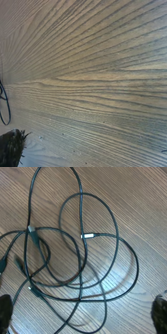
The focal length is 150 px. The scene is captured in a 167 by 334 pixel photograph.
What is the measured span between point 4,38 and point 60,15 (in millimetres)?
285

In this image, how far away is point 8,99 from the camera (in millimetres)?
533

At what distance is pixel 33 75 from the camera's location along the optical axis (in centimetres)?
34.2

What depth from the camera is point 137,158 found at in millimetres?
166

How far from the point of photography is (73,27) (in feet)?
0.691

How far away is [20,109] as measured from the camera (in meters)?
0.449

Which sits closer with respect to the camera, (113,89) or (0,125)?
(113,89)

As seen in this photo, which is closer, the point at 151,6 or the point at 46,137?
the point at 151,6

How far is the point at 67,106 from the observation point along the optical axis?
0.259 metres

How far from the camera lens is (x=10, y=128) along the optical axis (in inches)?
22.96

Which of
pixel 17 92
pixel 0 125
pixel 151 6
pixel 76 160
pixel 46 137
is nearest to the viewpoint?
pixel 151 6

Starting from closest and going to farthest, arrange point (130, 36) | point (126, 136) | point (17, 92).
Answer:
point (130, 36) → point (126, 136) → point (17, 92)

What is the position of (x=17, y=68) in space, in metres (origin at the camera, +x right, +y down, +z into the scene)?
(-0.169, -0.040, 0.407)

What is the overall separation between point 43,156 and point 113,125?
0.272 meters

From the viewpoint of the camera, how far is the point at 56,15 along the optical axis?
9.31 inches

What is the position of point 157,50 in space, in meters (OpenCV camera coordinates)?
(0.067, -0.030, 0.129)

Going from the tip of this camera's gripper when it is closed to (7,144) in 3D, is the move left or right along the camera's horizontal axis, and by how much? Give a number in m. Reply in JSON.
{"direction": "left", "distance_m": 0.049}

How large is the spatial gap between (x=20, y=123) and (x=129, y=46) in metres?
0.436

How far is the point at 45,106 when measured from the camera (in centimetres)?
32.3

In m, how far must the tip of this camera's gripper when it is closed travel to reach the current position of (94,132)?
0.128

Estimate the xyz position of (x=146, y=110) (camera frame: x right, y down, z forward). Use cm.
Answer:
(6.5, 2.8, 14.8)

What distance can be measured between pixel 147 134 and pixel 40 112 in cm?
25.9

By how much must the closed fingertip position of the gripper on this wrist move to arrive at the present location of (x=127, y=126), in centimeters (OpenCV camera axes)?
(4.1, 1.5, 7.5)

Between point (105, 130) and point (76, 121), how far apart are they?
6.2cm

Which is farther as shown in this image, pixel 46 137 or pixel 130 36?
pixel 46 137

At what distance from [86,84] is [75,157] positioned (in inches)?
5.76

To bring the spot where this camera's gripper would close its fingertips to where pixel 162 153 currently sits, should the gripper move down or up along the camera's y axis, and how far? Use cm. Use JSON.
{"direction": "down", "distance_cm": 3.6}
